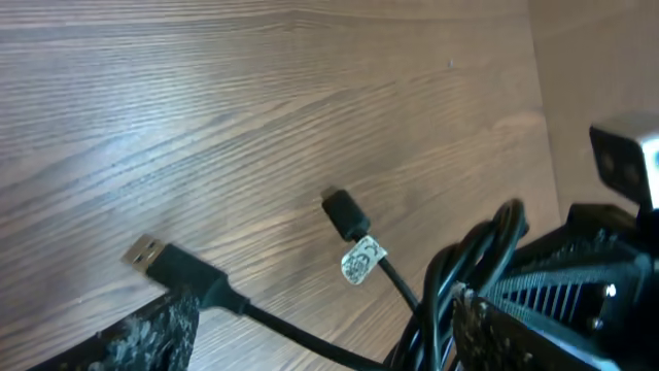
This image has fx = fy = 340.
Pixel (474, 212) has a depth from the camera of 0.614 m.
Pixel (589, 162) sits 0.771 m from the camera.
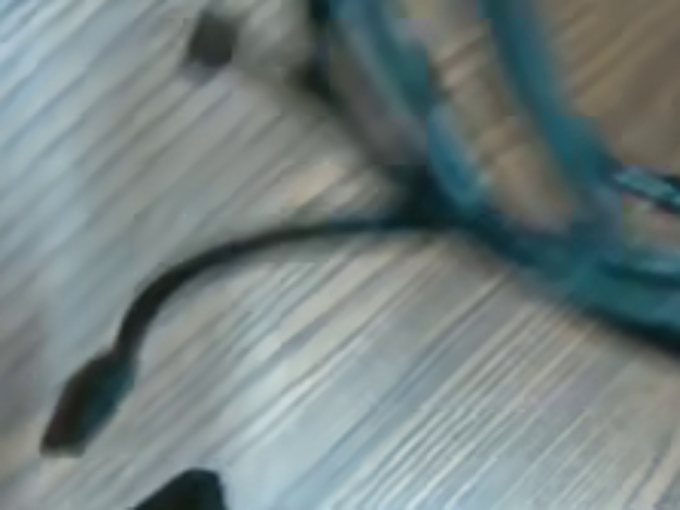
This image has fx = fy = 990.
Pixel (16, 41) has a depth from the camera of 0.291 m.
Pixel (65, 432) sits 0.298 m from the camera.
